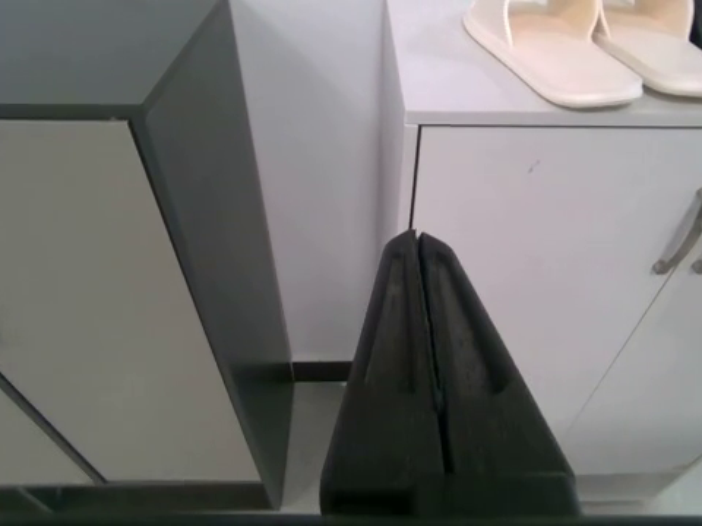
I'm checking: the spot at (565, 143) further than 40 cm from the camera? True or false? False
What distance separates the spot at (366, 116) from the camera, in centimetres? 55.8 cm
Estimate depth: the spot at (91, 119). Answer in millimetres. 301 mm
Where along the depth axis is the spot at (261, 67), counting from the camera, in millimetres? 523 mm
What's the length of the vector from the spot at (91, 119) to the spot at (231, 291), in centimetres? 23.3 cm
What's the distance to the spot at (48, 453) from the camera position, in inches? 23.9 in
